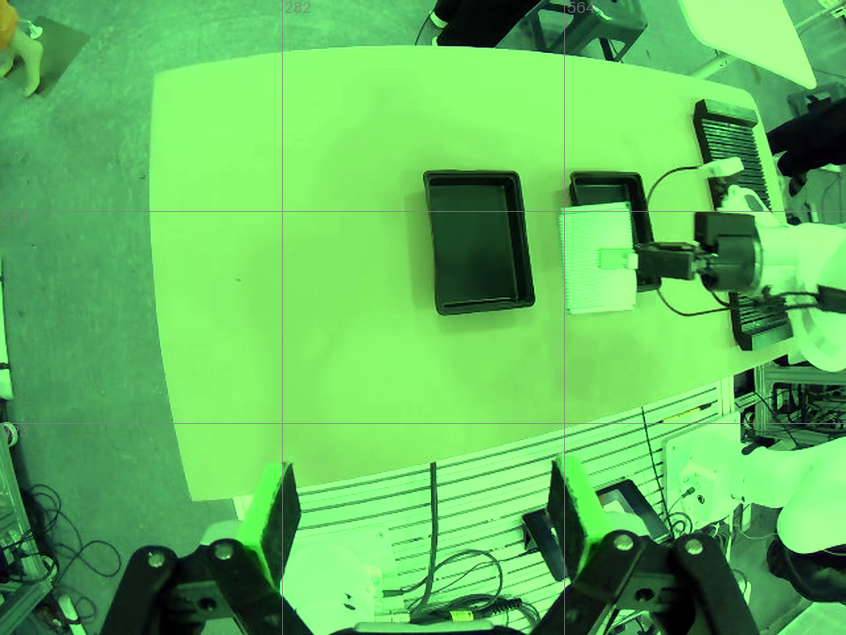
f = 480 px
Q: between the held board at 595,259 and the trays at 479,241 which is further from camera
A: trays
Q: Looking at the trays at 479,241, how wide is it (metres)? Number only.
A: 0.131
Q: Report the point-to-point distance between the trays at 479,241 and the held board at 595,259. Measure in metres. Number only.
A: 0.186
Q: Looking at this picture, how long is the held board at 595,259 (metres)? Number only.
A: 0.118
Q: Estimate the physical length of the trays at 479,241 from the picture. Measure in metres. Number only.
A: 0.193
